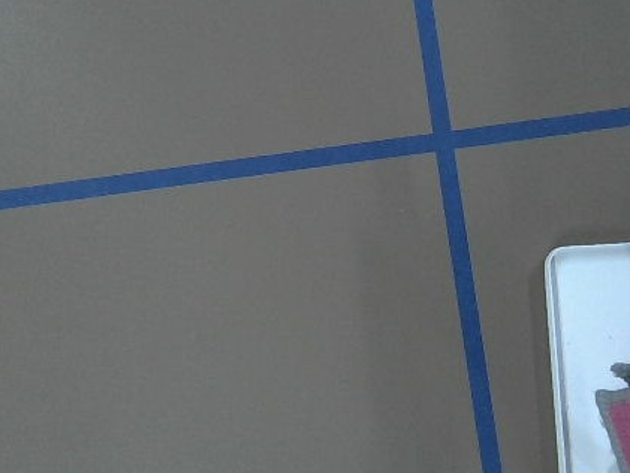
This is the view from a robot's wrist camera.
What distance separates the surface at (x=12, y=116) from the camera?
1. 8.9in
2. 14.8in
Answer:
2.
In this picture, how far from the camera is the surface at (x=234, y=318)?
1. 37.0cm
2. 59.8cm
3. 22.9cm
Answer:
1.
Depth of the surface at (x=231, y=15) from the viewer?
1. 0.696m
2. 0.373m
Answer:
2.
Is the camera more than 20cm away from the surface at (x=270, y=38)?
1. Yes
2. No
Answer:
1.
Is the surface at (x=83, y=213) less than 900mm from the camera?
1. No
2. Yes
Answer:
2.
